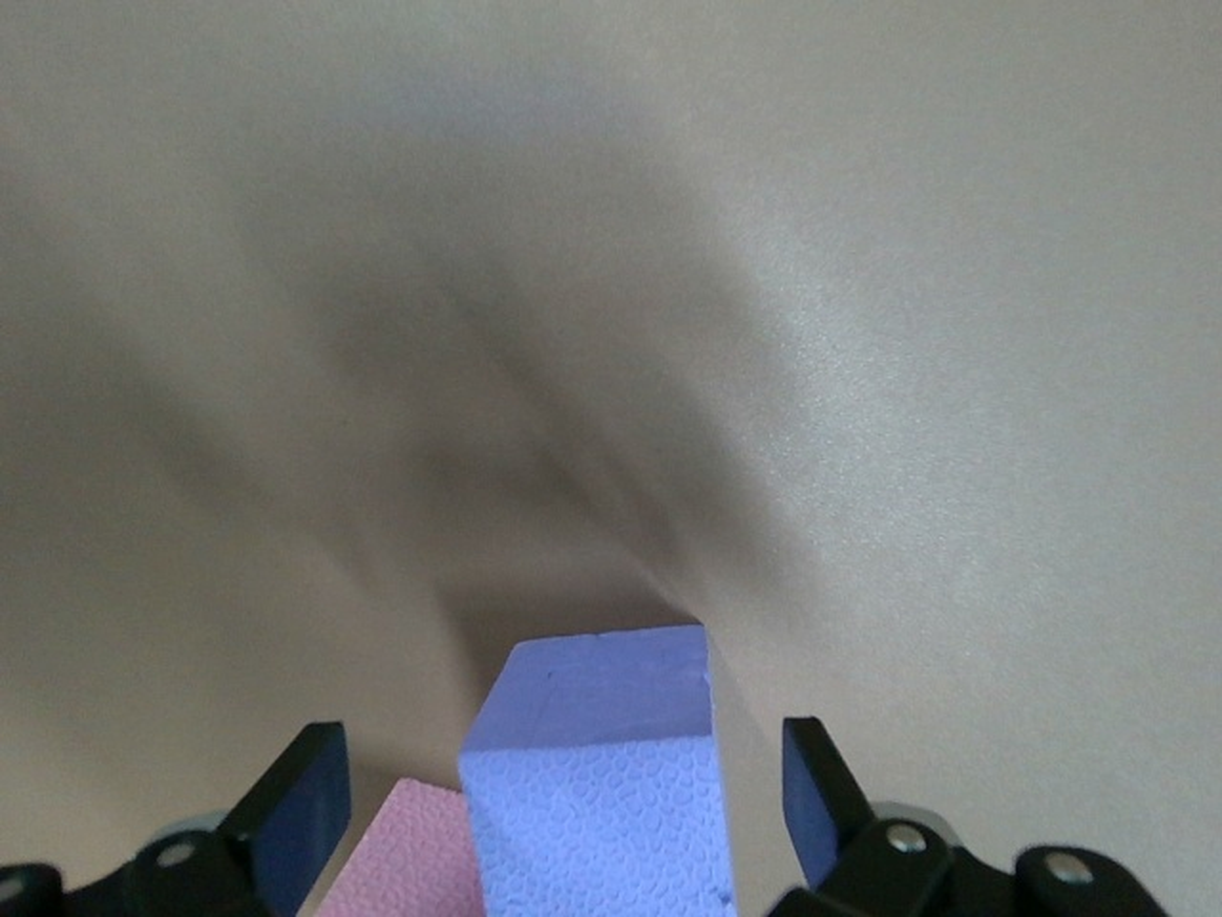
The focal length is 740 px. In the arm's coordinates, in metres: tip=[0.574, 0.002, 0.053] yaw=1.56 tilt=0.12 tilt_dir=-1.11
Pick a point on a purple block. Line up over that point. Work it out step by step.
Purple block: at (602, 767)
Where the gripper would land: (566, 730)
Gap right in the picture: about 0.009 m
Gap up in the picture: about -0.004 m
Picture right, in the arm's axes = (cos(yaw), sin(yaw)) = (cos(1.56), sin(1.56)) = (0.011, 1.000)
Picture up, in the arm's axes = (-sin(yaw), cos(yaw)) = (-1.000, 0.011)
Move = gap right * picture right + gap up * picture up = 0.009 * (0.011, 1.000) + (-0.004) * (-1.000, 0.011) = (0.004, 0.009) m
Target = tip + move = (0.574, 0.002) + (0.004, 0.009) = (0.578, 0.011) m
Distance to move = sqrt(0.004^2 + 0.009^2) = 0.010 m
Lined up to begin with (within 0.02 m)? 0.010 < 0.02, so yes
